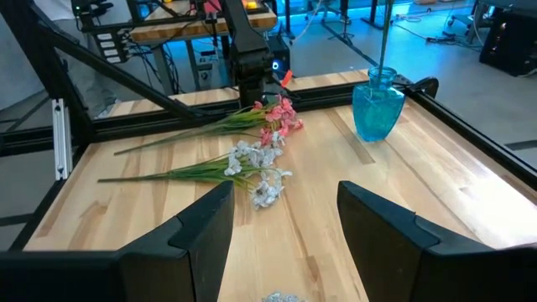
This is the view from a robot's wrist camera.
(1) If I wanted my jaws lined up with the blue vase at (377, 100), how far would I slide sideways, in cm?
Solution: About 17.5 cm to the right.
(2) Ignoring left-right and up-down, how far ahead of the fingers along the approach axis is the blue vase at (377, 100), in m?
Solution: About 0.359 m, forward only.
